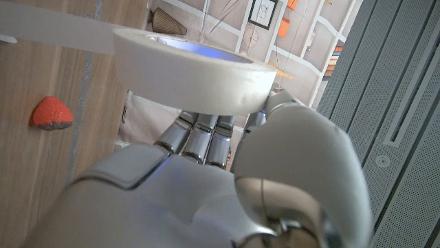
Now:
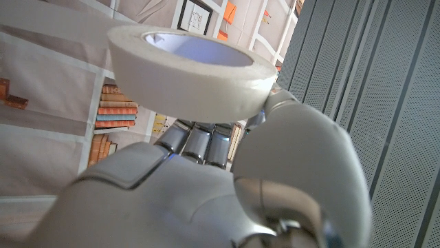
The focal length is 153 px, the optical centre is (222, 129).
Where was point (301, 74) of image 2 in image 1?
[364, 56]
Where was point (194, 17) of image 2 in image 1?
[261, 9]
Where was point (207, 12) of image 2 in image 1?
[273, 3]
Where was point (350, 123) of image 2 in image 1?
[431, 108]
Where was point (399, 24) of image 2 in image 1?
out of view
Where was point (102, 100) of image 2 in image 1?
hidden
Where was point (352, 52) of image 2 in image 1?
out of view
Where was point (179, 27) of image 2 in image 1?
[249, 20]
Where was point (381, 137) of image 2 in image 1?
out of view
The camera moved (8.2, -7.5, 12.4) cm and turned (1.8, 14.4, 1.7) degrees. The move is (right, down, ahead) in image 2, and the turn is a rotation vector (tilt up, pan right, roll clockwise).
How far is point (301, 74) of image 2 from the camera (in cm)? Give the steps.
Same point in image 1: (364, 56)
Lens distortion: small, but non-square pixels can throw off triangulation
Estimated depth ~ 146.6 cm
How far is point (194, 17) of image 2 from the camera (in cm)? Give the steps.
Same point in image 1: (261, 9)
Lens distortion: small, but non-square pixels can throw off triangulation
Estimated depth ~ 51.4 cm
